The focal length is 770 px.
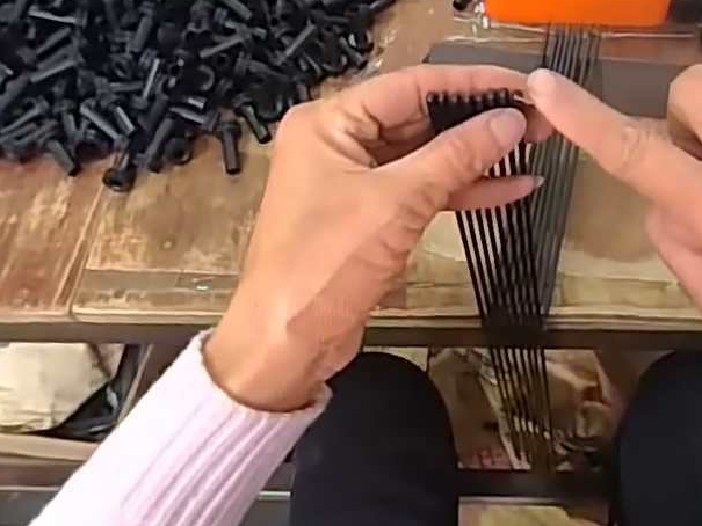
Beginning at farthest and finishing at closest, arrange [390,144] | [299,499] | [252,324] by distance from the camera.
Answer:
[299,499], [390,144], [252,324]

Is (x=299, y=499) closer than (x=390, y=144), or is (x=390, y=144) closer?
(x=390, y=144)

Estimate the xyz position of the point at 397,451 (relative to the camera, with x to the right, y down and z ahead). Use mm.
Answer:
(34, 120, 519)

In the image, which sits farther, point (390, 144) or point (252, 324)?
point (390, 144)

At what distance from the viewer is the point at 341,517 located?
0.51 meters

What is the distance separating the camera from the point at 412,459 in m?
0.52

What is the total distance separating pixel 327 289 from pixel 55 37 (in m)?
0.41

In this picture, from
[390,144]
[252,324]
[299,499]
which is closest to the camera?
[252,324]

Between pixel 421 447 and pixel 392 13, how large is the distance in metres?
0.32

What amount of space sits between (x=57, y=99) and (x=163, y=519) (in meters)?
0.38

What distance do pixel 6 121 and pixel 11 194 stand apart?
5.3 cm

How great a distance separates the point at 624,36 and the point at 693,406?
10.71 inches

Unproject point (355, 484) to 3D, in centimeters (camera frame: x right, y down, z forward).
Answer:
(0.7, 13.8, 51.3)

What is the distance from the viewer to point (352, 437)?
1.696ft

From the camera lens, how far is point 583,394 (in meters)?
1.04

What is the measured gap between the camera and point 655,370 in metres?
0.54

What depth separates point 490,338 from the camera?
0.48 m

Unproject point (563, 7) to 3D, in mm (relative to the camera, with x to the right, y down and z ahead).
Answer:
(162, -195, 552)

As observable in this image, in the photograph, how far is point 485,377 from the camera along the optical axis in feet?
3.71

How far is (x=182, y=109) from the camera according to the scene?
0.54 m

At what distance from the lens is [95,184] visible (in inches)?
21.67

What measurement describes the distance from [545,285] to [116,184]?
29.0 cm
